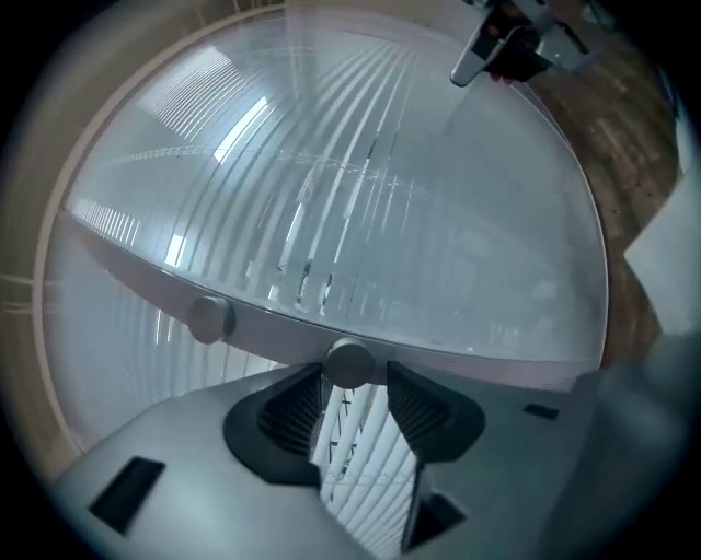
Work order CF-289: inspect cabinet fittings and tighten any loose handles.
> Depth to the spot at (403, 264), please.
15.3 cm
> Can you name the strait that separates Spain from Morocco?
The Strait of Gibraltar
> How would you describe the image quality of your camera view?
The view is rather soft and hazy, with strong fisheye distortion and dark corners.
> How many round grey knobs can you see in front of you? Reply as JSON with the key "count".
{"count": 2}
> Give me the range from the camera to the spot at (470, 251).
16.8 cm
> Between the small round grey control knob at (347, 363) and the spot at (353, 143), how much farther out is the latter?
6.9 cm
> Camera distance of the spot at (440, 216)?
16.7 cm
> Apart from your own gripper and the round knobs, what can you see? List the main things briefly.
A glossy pale surface, a metallic device, brown wood-look flooring
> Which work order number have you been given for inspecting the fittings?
The work order number is CF-289.
